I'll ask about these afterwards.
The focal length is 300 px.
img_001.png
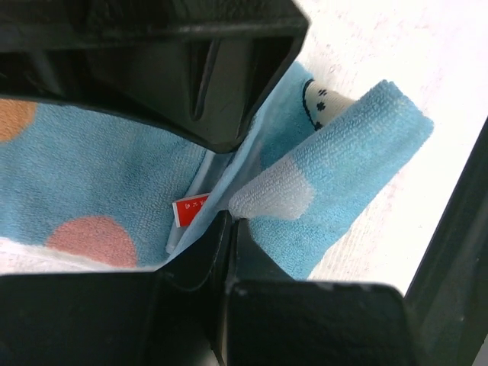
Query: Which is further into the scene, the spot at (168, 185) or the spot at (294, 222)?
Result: the spot at (168, 185)
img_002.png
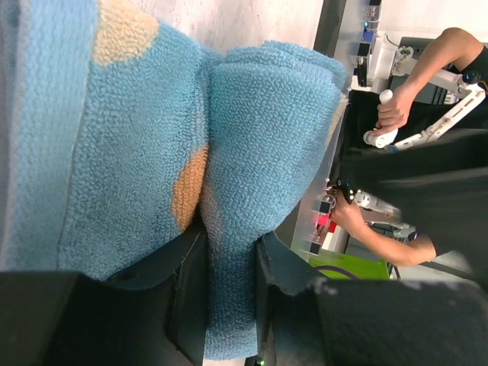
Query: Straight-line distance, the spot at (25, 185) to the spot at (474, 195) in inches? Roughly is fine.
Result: 5 inches
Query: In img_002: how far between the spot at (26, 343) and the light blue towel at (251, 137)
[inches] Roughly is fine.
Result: 4 inches
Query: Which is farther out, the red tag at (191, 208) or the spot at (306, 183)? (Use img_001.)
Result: the red tag at (191, 208)
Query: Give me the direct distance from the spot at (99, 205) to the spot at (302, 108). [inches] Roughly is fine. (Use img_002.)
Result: 3 inches
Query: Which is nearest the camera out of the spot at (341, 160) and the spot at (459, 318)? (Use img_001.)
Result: the spot at (341, 160)
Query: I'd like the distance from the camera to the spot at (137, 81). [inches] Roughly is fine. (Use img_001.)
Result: 4 inches
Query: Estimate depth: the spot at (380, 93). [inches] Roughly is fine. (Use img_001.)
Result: 4 inches
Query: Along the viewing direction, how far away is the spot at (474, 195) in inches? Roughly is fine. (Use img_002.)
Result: 4 inches
